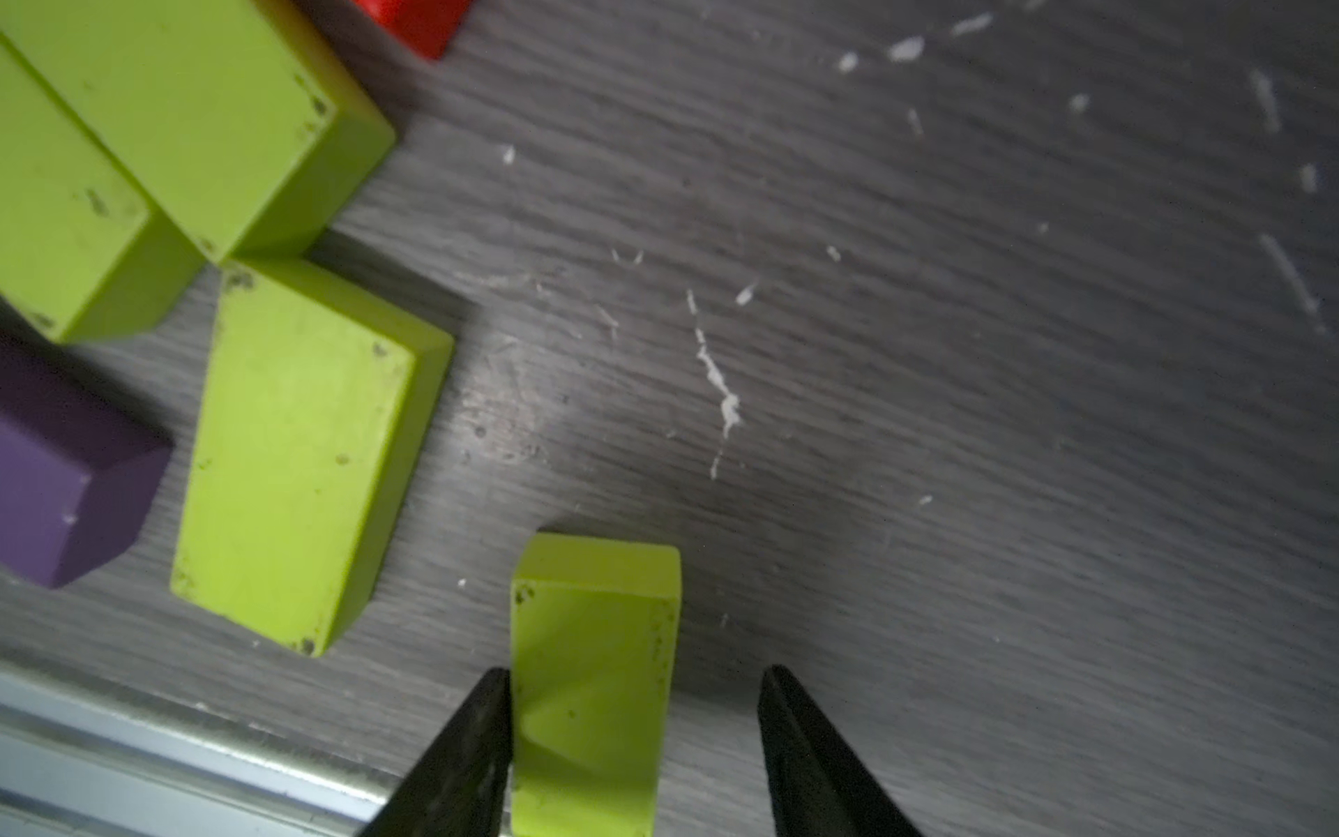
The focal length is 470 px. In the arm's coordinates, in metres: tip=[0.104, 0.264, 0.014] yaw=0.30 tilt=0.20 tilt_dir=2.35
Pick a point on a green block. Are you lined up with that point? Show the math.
Green block: pixel (595, 614)
Spot straight below the gripper: (647, 689)
Offset right in the picture ~ -0.008 m
Offset up in the picture ~ 0.024 m
Picture right, in the arm's axes = (cos(yaw), sin(yaw)) = (cos(0.30), sin(0.30)) = (0.955, 0.296)
Picture up, in the arm's axes = (-sin(yaw), cos(yaw)) = (-0.296, 0.955)
Move = offset right * picture right + offset up * picture up = -0.008 * (0.955, 0.296) + 0.024 * (-0.296, 0.955) = (-0.015, 0.021) m
Goal = tip + move = (0.104, 0.264) + (-0.015, 0.021) = (0.089, 0.285) m
Length of the move = sqrt((-0.015)**2 + 0.021**2) = 0.026 m
Lined up (within 0.02 m)? 0.026 >= 0.02, so no
